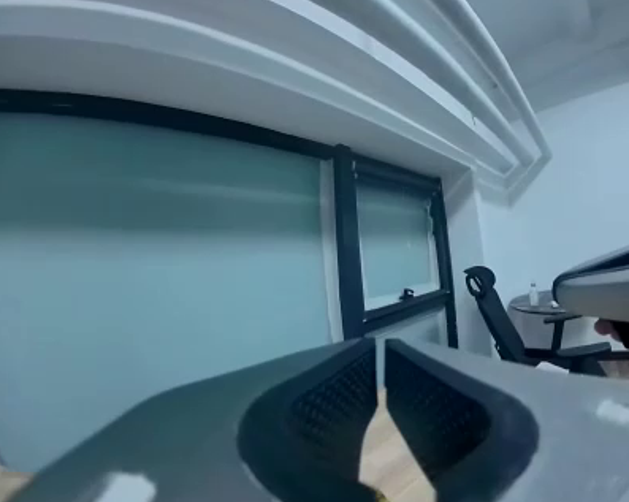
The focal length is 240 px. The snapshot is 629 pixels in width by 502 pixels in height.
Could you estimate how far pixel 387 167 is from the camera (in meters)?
1.273

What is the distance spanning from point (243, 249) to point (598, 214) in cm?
257.7

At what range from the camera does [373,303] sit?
123.4cm

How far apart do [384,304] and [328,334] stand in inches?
14.79

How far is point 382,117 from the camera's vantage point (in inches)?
35.76

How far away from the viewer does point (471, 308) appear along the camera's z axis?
1371mm

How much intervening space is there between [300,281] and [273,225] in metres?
0.260

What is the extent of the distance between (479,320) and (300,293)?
1.200 metres

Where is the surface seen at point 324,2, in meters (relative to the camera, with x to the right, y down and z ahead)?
(-0.023, -0.740, 0.508)

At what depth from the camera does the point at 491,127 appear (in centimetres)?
109.9

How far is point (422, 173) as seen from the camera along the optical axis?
144.5cm

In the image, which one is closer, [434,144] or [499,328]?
[499,328]

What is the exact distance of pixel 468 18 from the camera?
46.0 cm

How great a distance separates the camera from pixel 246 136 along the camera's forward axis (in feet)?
3.043

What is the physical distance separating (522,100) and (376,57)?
85.5 cm

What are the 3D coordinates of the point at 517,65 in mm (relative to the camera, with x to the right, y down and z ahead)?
(2030, -1971, 1457)

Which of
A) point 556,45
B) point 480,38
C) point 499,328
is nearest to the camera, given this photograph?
point 480,38

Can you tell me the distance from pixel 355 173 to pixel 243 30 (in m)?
0.793

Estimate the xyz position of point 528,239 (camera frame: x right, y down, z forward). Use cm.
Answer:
(197.4, -5.4, 166.0)

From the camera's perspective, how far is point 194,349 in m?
0.822

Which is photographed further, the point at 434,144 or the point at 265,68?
the point at 434,144

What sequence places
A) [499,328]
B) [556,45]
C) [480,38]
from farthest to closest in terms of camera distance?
[556,45] > [499,328] > [480,38]
